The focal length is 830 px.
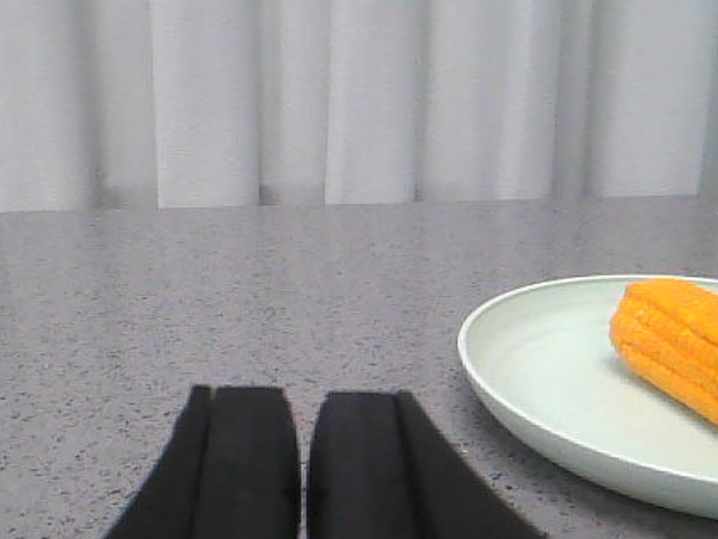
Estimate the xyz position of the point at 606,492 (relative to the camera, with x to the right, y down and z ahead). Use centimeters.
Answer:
(8.6, 7.8, 30.1)

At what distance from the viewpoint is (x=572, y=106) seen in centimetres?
72.7

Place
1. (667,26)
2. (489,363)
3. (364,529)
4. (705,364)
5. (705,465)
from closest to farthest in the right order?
1. (364,529)
2. (705,465)
3. (705,364)
4. (489,363)
5. (667,26)

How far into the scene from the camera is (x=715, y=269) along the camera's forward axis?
0.545 metres

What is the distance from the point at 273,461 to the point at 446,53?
640 mm

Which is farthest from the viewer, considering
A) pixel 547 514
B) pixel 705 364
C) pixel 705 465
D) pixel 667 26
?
pixel 667 26

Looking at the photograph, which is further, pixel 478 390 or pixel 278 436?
pixel 478 390

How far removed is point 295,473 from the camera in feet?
0.317

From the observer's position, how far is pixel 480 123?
2.329ft

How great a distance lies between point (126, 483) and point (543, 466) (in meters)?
0.154

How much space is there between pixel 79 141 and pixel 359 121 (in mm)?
241

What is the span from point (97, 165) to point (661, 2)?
483 mm

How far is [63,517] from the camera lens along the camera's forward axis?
283mm

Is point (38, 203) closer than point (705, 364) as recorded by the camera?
No

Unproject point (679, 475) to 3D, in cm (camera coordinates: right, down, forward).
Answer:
(9.7, 6.2, 26.2)

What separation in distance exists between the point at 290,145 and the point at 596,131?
0.861 ft

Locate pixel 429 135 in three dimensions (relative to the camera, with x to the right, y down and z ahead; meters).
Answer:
(0.061, -0.116, 0.722)

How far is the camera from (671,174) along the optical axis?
2.371 ft

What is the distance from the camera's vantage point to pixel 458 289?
50.6 centimetres

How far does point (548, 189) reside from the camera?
28.83 inches

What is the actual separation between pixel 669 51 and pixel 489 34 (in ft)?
0.464

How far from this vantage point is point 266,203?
733 millimetres

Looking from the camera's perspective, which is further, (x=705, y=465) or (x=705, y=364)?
(x=705, y=364)
